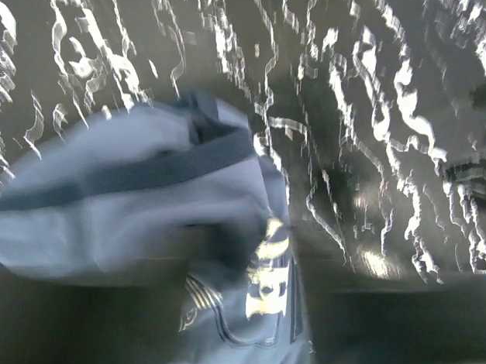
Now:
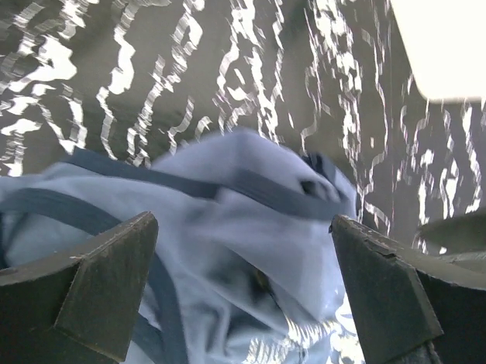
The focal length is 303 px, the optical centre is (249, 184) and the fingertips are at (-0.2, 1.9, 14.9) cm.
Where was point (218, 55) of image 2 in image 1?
[45, 29]
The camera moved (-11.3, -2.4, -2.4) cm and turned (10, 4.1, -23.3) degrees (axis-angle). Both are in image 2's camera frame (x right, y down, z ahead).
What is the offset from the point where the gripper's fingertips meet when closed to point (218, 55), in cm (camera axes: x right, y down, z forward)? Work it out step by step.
Match in image 1: (45, 29)
Lens distortion: small
Corrected for the turn = (45, 29) rotated by (-10, -4.1, 23.3) degrees = (99, 18)
Parallax in x = 99 - 218 = -119 px
Pixels from centre = 99 - 249 = -150 px
Depth = (focal length * move right - pixels from centre * move ahead) / parallax = (303 * (-11.3) - (-150) * (-2.4)) / (-119) = (-3423.9 - 360) / (-119) = -3783.9 / (-119) = 31.8 cm
Right of the camera = (x - centre x) * depth / focal length = (218 - 249) * 31.8 / 303 = -3.3 cm
Down from the camera = (y - centre y) * depth / focal length = (55 - 184) * 31.8 / 303 = -13.5 cm
Offset = (right, down, depth) - fingertips = (-3.3, -13.5, 31.8) - (-0.2, 1.9, 14.9) = (-3.1, -15.4, 16.9) cm
Between the fingers? no
